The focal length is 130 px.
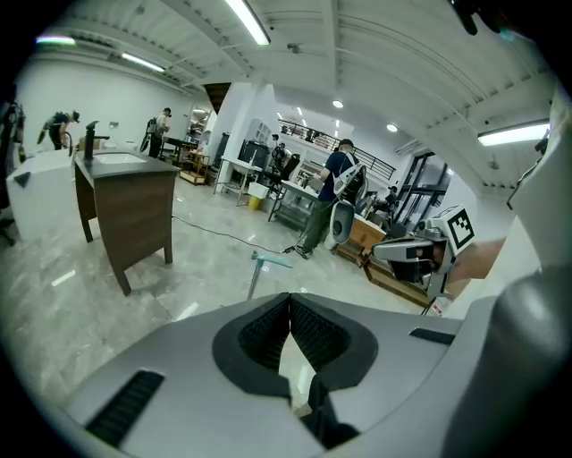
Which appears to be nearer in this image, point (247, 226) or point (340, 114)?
point (247, 226)

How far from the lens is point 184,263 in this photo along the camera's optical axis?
0.963 m

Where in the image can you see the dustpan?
[268,258]

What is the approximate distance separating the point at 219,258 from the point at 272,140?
5.094 meters

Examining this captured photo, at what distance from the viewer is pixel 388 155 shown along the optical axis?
5330 mm

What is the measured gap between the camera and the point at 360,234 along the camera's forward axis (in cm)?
205.3

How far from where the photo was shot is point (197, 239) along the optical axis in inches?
50.35

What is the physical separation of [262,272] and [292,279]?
1.066 ft

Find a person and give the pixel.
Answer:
(332, 192)

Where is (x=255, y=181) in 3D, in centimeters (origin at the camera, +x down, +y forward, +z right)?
(-94.4, 263.1, -64.0)

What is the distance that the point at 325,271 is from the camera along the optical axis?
5.628 feet

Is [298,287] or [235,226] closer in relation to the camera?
[298,287]

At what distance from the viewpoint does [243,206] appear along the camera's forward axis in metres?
2.576

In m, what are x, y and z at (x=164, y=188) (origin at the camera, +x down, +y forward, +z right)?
(-0.230, 0.616, -0.711)

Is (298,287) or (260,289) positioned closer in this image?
(260,289)

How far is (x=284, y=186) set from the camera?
218.3cm

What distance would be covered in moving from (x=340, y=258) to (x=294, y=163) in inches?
88.91

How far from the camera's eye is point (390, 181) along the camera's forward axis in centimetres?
570.9

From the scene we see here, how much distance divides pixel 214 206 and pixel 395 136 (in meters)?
7.734
